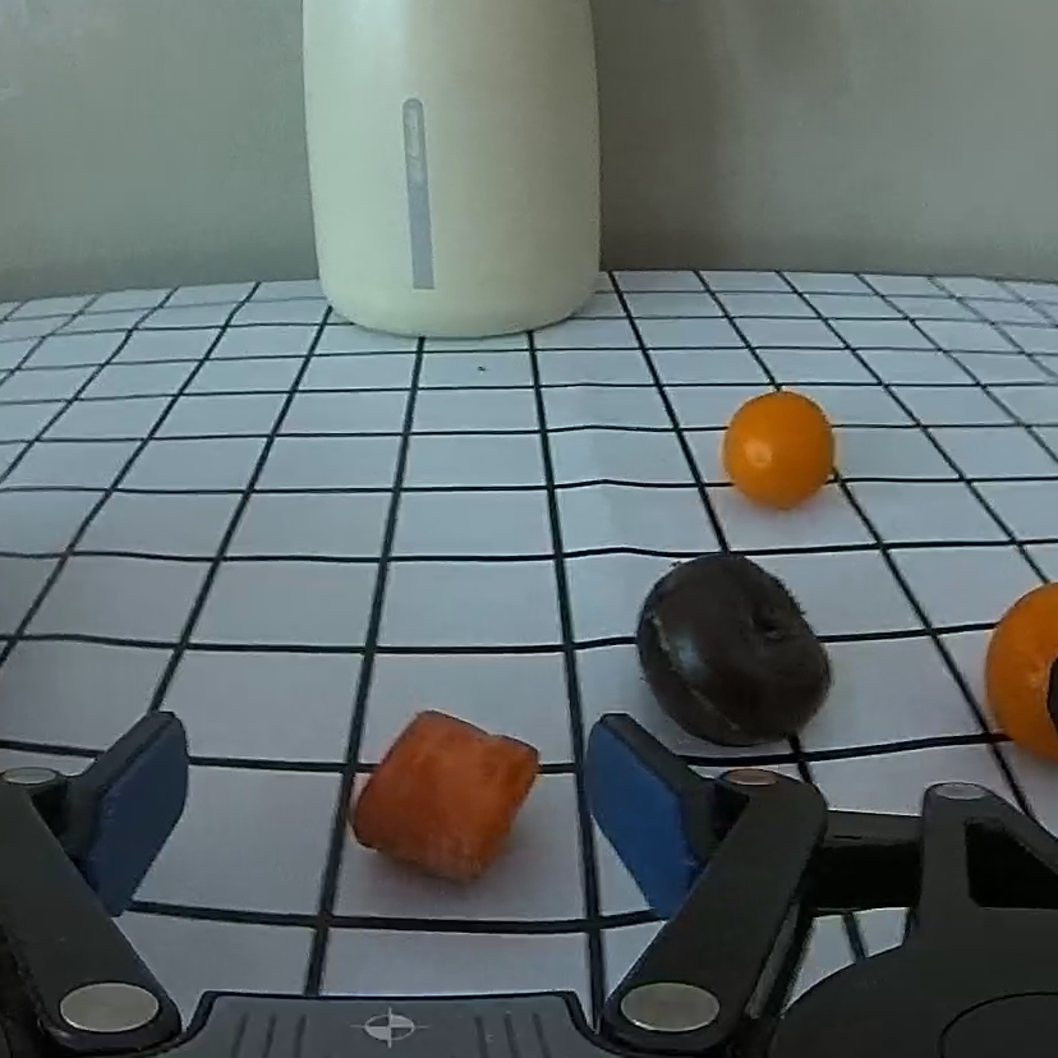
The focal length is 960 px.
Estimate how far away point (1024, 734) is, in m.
0.164
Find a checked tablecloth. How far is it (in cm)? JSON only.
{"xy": [265, 515], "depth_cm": 29.0}
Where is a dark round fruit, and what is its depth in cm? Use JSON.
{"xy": [734, 668], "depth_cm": 17.7}
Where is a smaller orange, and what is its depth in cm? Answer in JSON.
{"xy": [778, 449], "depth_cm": 25.9}
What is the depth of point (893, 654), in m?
0.208
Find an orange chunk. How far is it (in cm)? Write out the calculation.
Location: (446, 809)
Endpoints: (411, 871), (473, 724)
Size in pixels = sqrt((473 - 411)^2 + (871 - 724)^2) = 160 px
True size: about 2.8 cm
Depth = focal length * true size / size in pixels = 960 * 2.8 / 160 = 16.8 cm
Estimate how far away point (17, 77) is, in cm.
50.4
